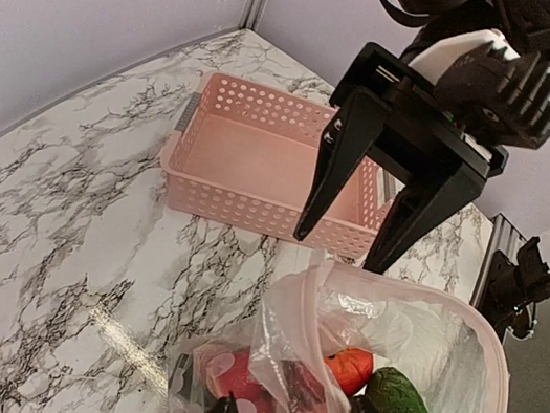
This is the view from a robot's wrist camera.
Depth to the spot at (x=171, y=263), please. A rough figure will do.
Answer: 40 cm.
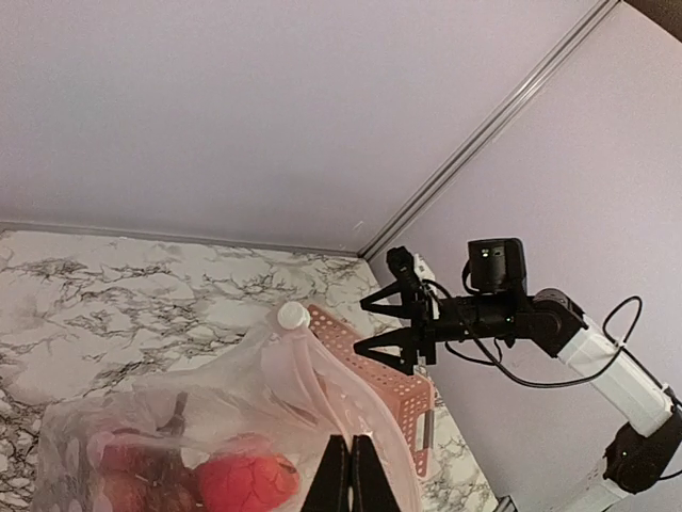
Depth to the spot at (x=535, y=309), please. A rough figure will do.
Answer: 39 cm.
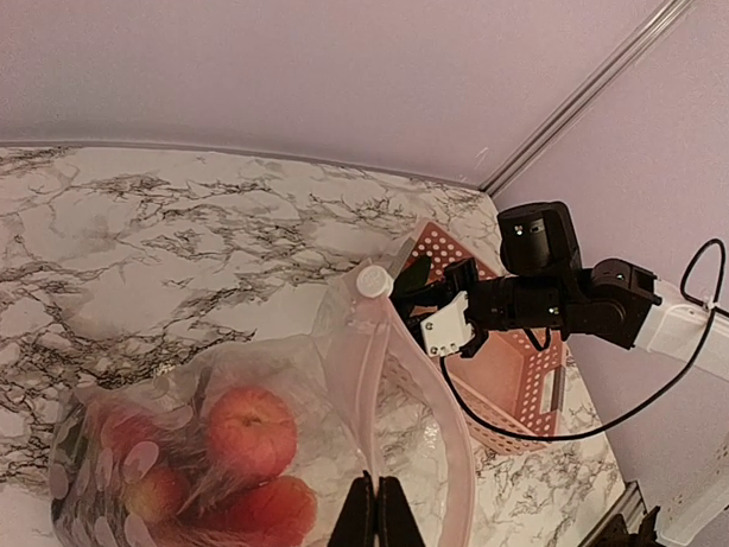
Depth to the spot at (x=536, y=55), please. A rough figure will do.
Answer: 58 cm.
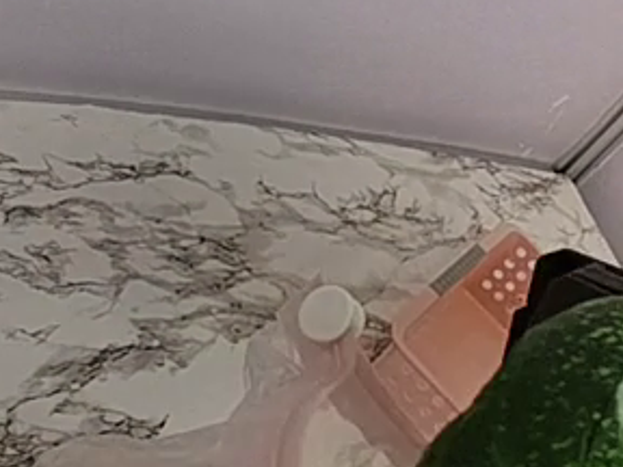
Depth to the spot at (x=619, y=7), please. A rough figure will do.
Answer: 71 cm.
